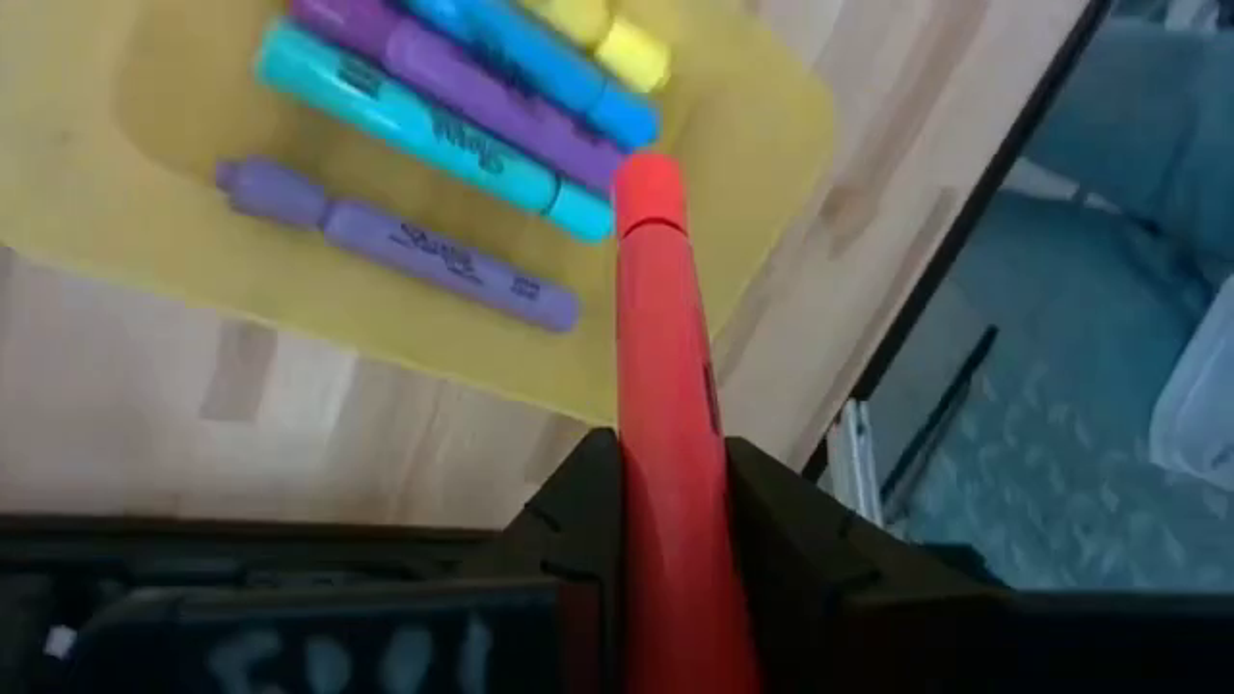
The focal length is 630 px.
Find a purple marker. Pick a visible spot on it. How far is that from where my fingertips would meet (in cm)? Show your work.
Where the fingertips would meet: pixel (680, 461), depth: about 11.0 cm
Purple marker: pixel (272, 193), depth: about 17.4 cm
Ahead = object depth - fingertip depth = 17.4 - 11.0 = 6.4 cm
Right of the fingertips: about -10.9 cm
Down from the fingertips: about -6.4 cm
Total distance = sqrt(ahead^2 + right^2 + down^2) = sqrt(6.4^2 + (-10.9)^2 + (-6.4)^2) = 14.2 cm
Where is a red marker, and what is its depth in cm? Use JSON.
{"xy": [687, 623], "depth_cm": 7.7}
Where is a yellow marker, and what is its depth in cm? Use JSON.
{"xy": [627, 49], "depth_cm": 20.0}
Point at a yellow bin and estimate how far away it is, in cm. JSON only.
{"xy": [135, 103], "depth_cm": 16.6}
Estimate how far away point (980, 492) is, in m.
2.181
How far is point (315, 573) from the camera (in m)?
0.239
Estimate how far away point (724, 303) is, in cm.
21.0
